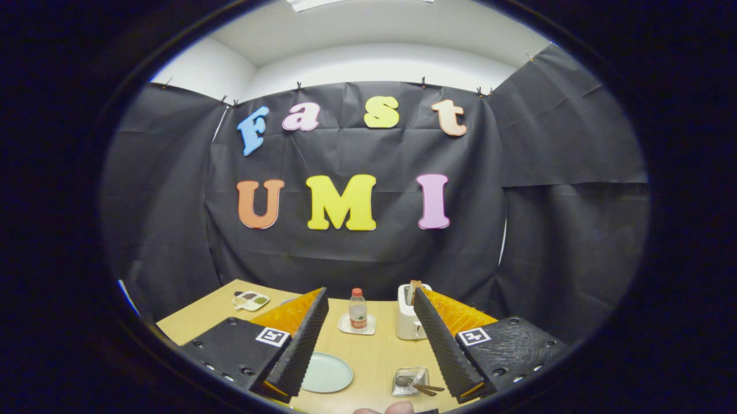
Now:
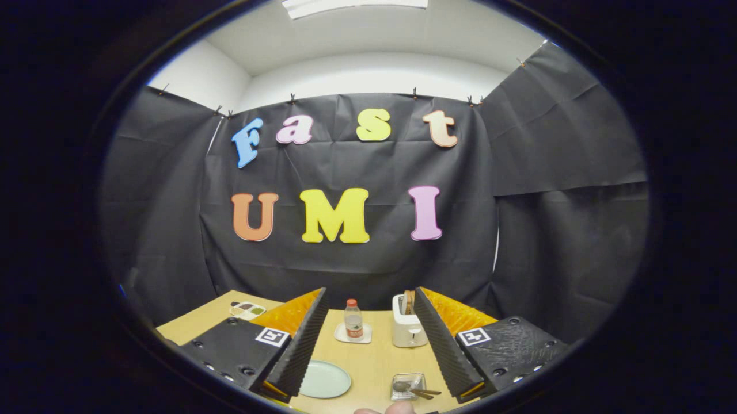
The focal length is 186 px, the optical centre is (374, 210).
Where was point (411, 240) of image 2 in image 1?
[419, 229]
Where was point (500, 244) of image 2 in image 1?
[507, 235]
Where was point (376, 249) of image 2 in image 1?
[382, 237]
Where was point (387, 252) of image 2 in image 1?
[393, 240]
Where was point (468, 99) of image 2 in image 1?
[478, 90]
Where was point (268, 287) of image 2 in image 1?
[273, 275]
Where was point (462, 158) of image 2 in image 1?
[471, 147]
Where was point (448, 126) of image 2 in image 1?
[457, 115]
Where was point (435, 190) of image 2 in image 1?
[443, 178]
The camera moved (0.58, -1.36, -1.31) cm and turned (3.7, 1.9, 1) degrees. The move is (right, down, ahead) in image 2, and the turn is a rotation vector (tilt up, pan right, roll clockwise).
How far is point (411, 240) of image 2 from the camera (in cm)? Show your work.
In image 1: (419, 229)
Lens distortion: small
Corrected for the turn = (419, 229) rotated by (-3.7, -1.9, -1) degrees = (413, 240)
Parallax in x = 413 - 411 = 2 px, too small to triangulate
Depth: about 89.5 cm
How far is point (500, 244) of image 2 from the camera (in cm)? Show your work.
In image 1: (507, 235)
Lens distortion: too large to triangulate
Depth: about 80.1 cm
